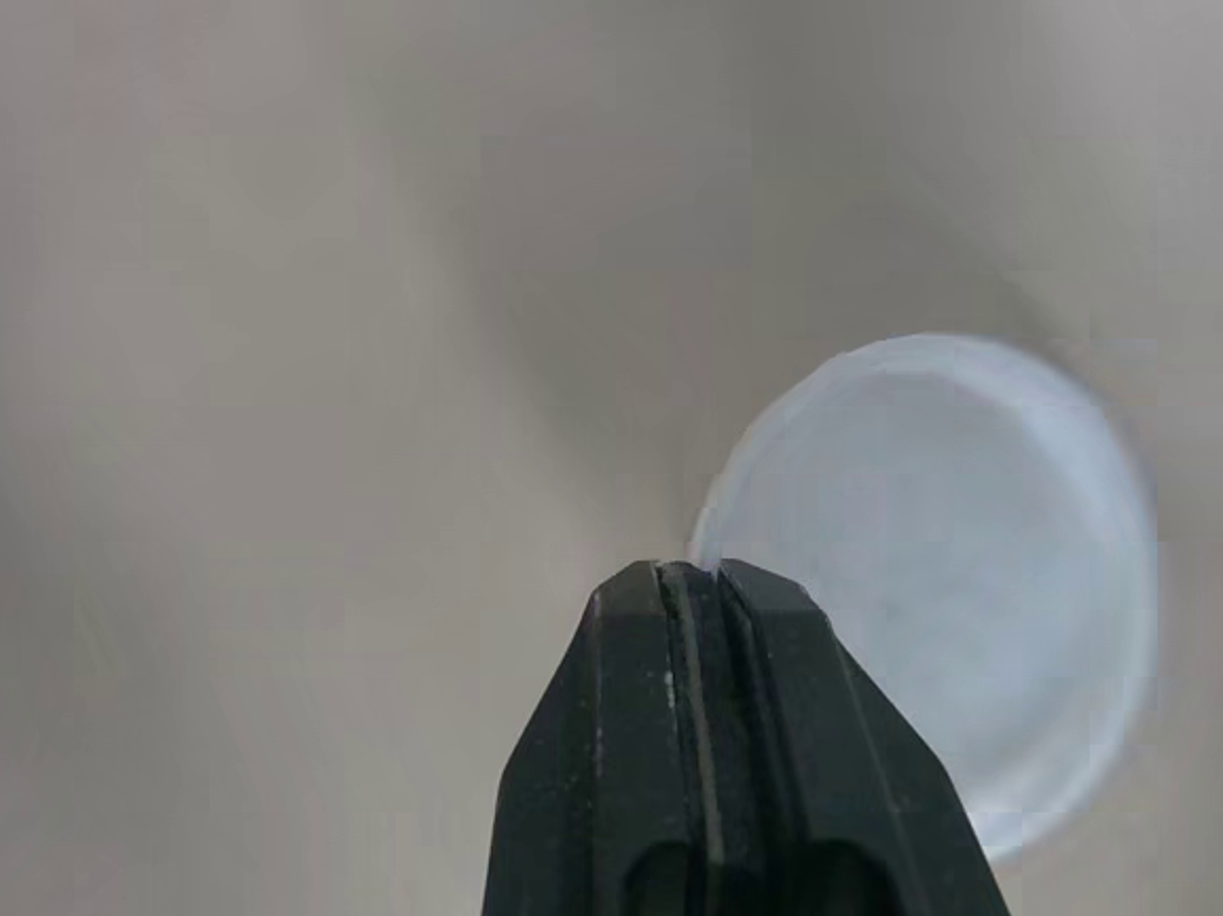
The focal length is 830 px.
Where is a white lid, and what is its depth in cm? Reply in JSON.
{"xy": [946, 491], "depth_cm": 12.2}
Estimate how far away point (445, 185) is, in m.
0.127
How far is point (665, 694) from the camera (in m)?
0.064
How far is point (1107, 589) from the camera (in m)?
0.121
